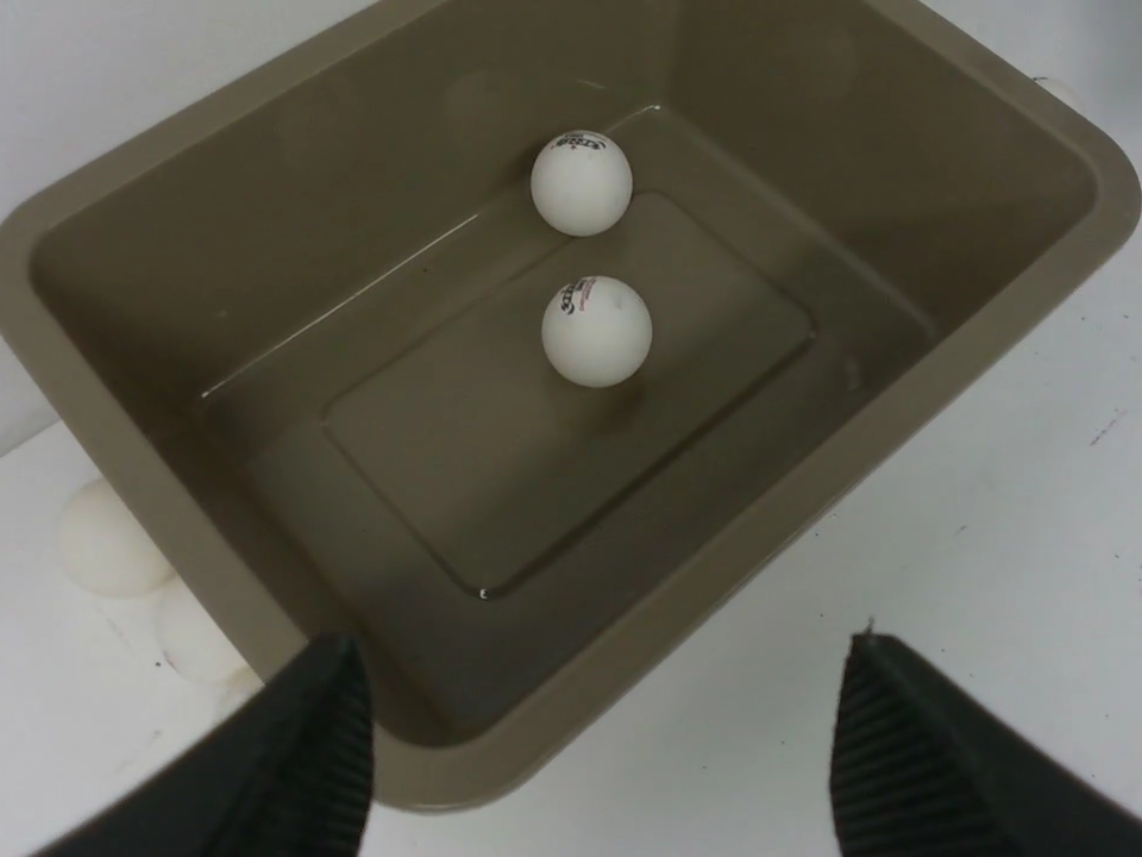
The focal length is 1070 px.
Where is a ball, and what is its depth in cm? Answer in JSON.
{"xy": [579, 180], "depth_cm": 39.8}
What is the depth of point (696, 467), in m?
0.383
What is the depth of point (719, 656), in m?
0.353
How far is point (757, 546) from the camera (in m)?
0.277
